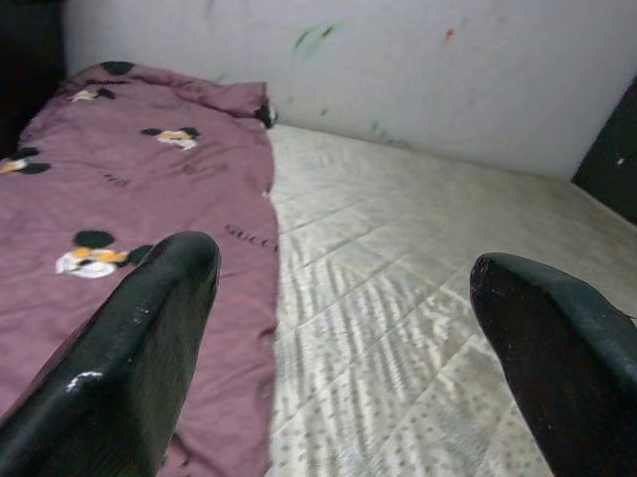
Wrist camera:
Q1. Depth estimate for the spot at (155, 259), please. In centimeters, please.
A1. 8.1 centimeters

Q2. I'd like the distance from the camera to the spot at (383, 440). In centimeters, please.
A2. 45.9 centimeters

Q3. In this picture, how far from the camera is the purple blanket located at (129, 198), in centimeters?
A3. 70.7 centimeters

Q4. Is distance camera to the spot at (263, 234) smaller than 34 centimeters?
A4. no

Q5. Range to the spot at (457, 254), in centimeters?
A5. 86.6 centimeters

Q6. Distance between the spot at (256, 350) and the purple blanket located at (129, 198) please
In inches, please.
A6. 15.6 inches

